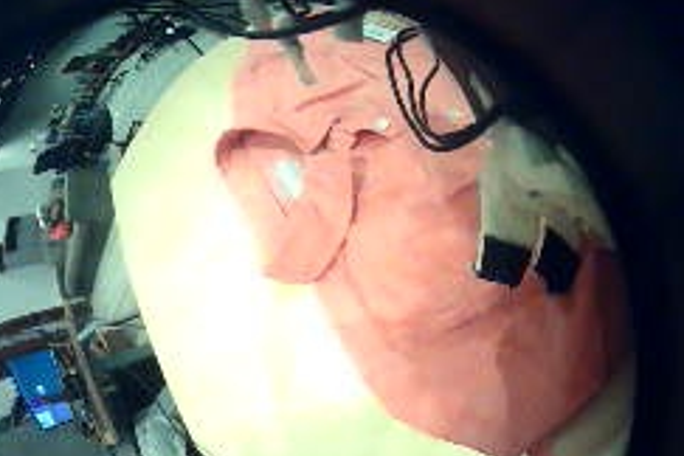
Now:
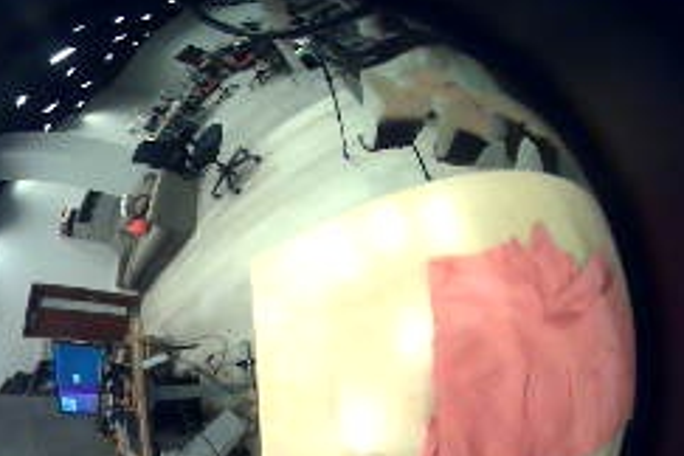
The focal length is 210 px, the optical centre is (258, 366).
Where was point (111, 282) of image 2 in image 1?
[55, 297]
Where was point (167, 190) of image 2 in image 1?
[75, 185]
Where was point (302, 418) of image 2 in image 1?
[159, 273]
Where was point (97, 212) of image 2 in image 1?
[20, 237]
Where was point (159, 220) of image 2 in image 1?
[76, 217]
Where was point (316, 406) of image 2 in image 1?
[163, 251]
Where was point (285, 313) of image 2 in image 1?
[131, 196]
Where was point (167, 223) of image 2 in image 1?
[85, 216]
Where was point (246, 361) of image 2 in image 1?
hidden
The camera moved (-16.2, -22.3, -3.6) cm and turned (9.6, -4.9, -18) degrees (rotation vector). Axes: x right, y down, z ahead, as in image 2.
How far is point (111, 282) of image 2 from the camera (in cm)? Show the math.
Match in image 1: (55, 297)
Lens distortion: too large to triangulate
Depth by eye ≈ 340.5 cm
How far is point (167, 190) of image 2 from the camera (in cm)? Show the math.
Match in image 1: (75, 185)
Lens distortion: too large to triangulate
Depth by eye ≈ 200.9 cm
